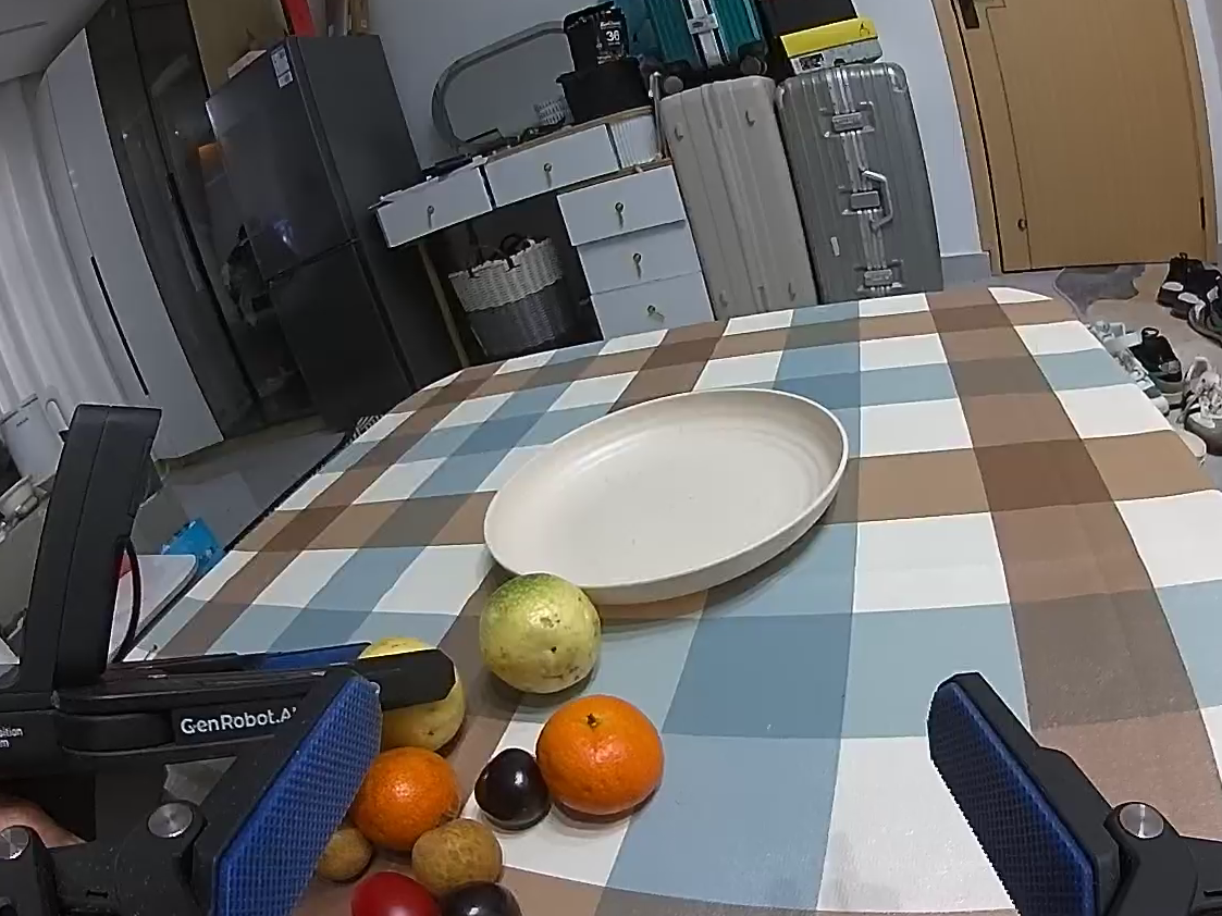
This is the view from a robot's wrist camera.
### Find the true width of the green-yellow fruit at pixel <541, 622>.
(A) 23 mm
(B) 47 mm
B

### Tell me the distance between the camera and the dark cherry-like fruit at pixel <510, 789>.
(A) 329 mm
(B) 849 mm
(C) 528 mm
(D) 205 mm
D

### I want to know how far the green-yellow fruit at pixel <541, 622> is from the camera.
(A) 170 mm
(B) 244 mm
B

